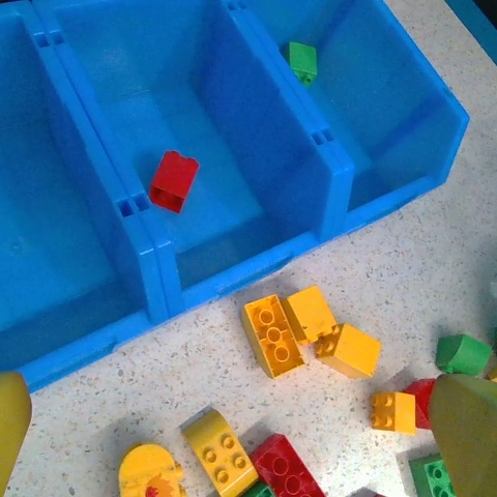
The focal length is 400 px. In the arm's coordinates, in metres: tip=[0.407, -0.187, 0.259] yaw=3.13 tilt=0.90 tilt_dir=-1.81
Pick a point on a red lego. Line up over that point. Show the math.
Red lego: at (176, 171)
Where the gripper would land: (142, 408)
Error right in the picture ≈ 0.009 m
Error up in the picture ≈ 0.190 m
Picture right, in the arm's axes = (cos(yaw), sin(yaw)) = (cos(3.13), sin(3.13)) = (-1.000, 0.012)
Picture up, in the arm's axes = (-sin(yaw), cos(yaw)) = (-0.012, -1.000)
Move = error right × picture right + error up × picture up = 0.009 × (-1.000, 0.012) + 0.190 × (-0.012, -1.000) = (-0.011, -0.190) m
Target = tip + move = (0.407, -0.187) + (-0.011, -0.190) = (0.396, -0.377) m
Length of the move = √((-0.011)² + (-0.190)²) = 0.190 m
Lined up before moving (within 0.02 m)? 0.190 ≥ 0.02, so no
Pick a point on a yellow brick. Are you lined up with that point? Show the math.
Yellow brick: at (349, 351)
Where the gripper would land: (142, 408)
Error right in the picture ≈ 0.163 m
Error up in the picture ≈ 0.047 m
Picture right, in the arm's axes = (cos(yaw), sin(yaw)) = (cos(3.13), sin(3.13)) = (-1.000, 0.012)
Picture up, in the arm's axes = (-sin(yaw), cos(yaw)) = (-0.012, -1.000)
Move = error right × picture right + error up × picture up = 0.163 × (-1.000, 0.012) + 0.047 × (-0.012, -1.000) = (-0.164, -0.045) m
Target = tip + move = (0.407, -0.187) + (-0.164, -0.045) = (0.243, -0.232) m
Length of the move = √((-0.164)² + (-0.045)²) = 0.170 m
Lined up (within 0.02 m)? 0.170 ≥ 0.02, so no
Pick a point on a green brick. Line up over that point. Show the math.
Green brick: at (464, 354)
Where the gripper would land: (142, 408)
Error right in the picture ≈ 0.284 m
Error up in the picture ≈ 0.049 m
Picture right, in the arm's axes = (cos(yaw), sin(yaw)) = (cos(3.13), sin(3.13)) = (-1.000, 0.012)
Picture up, in the arm's axes = (-sin(yaw), cos(yaw)) = (-0.012, -1.000)
Move = error right × picture right + error up × picture up = 0.284 × (-1.000, 0.012) + 0.049 × (-0.012, -1.000) = (-0.285, -0.046) m
Target = tip + move = (0.407, -0.187) + (-0.285, -0.046) = (0.122, -0.233) m
Length of the move = √((-0.285)² + (-0.046)²) = 0.289 m
Lined up before moving (within 0.02 m)? 0.289 ≥ 0.02, so no
